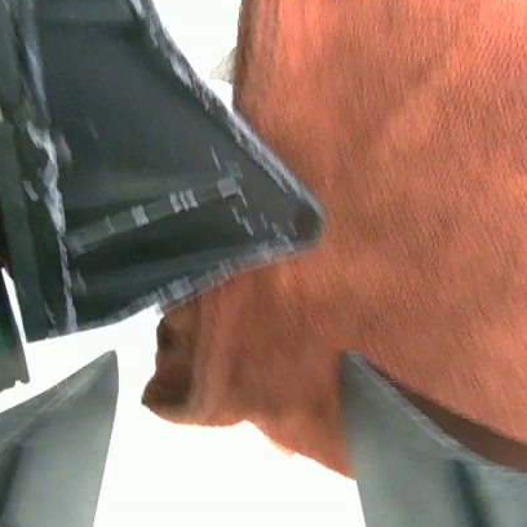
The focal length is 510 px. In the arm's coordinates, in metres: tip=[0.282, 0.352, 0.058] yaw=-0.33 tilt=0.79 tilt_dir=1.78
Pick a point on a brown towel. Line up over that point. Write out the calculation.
Brown towel: at (456, 119)
Where the gripper would land: (258, 343)
Gap right in the picture ≈ 0.055 m
Gap up in the picture ≈ 0.068 m
Picture right, in the arm's axes = (cos(yaw), sin(yaw)) = (cos(-0.33), sin(-0.33)) = (0.946, -0.324)
Picture up, in the arm's axes = (-sin(yaw), cos(yaw)) = (0.324, 0.946)
Move = gap right × picture right + gap up × picture up = 0.055 × (0.946, -0.324) + 0.068 × (0.324, 0.946) = (0.074, 0.047) m
Target = tip + move = (0.282, 0.352) + (0.074, 0.047) = (0.356, 0.399) m
Distance to move = √(0.074² + 0.047²) = 0.088 m
Already lined up (within 0.02 m)? 0.088 ≥ 0.02, so no
